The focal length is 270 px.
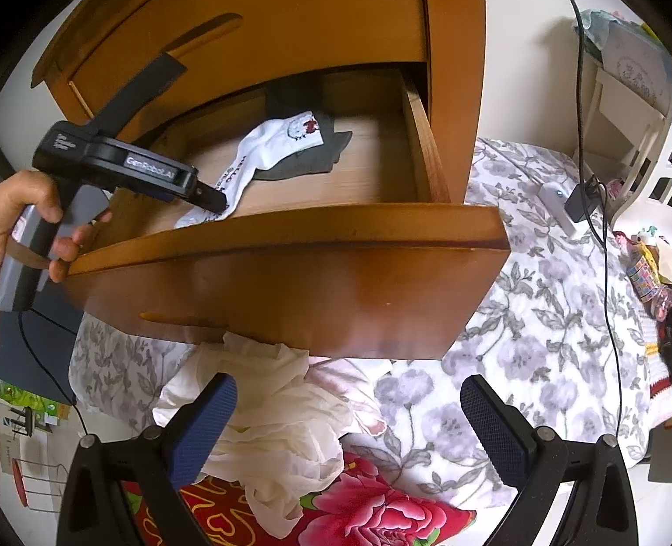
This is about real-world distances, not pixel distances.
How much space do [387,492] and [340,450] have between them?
6.2 cm

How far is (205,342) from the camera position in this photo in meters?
0.207

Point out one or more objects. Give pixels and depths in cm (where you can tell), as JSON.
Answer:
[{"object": "crumpled cream cloth", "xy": [271, 408], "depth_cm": 15.7}, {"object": "red flowered blanket", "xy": [376, 526]}, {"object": "black cable", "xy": [606, 294]}, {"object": "wooden nightstand", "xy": [341, 40]}, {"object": "grey flowered sheet", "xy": [538, 338], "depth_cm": 27.9}]

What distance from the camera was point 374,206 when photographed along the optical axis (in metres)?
0.085

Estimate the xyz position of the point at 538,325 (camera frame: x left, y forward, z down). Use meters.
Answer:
(-0.278, 0.288, 0.066)

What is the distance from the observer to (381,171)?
0.242 m

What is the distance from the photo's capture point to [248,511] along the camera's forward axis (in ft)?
0.427

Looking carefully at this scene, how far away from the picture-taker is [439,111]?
19.7 centimetres

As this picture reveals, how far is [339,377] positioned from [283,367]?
8.2 centimetres

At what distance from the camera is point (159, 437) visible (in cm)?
6.0

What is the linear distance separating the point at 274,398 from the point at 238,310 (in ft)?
0.223

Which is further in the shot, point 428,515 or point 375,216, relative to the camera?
point 428,515

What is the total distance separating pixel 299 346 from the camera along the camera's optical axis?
0.185 meters

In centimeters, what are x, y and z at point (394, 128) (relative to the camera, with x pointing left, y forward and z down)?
(-6.7, 28.1, -17.2)

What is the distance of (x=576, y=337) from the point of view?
0.858 feet

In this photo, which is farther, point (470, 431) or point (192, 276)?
point (470, 431)

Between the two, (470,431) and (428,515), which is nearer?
(428,515)

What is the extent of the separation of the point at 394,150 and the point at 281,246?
0.221m
